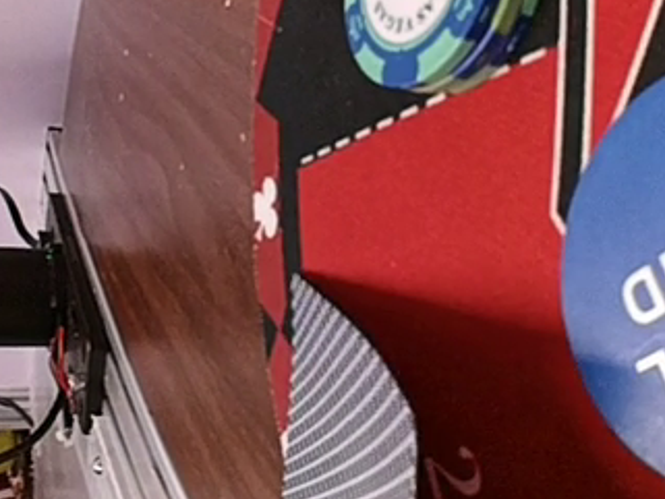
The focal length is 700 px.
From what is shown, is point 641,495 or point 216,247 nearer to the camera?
point 641,495

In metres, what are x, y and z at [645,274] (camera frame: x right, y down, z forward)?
(0.036, 0.003, 0.075)

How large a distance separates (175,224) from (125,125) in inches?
3.92

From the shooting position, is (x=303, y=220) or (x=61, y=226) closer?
(x=303, y=220)

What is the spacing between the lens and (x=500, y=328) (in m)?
0.101

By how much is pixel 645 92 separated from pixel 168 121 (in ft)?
0.685

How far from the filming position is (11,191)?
59.9cm

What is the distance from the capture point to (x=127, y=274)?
309 mm

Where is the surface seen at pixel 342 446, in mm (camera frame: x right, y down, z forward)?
(2, 37, 128)

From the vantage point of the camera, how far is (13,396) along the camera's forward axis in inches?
26.96

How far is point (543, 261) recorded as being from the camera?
9.4cm

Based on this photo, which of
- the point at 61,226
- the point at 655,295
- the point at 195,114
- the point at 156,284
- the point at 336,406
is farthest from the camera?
the point at 61,226

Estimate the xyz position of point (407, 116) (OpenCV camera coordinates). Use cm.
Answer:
(1.3, -2.3, 12.2)

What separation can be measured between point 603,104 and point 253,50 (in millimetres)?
117

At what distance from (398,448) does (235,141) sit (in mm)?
114

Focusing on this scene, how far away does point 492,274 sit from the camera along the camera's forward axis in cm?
10.3

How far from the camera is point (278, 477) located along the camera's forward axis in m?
0.174

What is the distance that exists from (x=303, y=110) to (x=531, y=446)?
0.301 feet

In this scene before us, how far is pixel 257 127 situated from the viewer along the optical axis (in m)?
0.177

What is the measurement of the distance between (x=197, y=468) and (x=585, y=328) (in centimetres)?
17.6

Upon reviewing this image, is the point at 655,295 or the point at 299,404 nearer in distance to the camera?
the point at 655,295

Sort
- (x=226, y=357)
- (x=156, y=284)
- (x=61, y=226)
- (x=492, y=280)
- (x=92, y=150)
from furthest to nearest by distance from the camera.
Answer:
(x=61, y=226)
(x=92, y=150)
(x=156, y=284)
(x=226, y=357)
(x=492, y=280)

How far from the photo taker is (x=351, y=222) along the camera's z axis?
0.138m
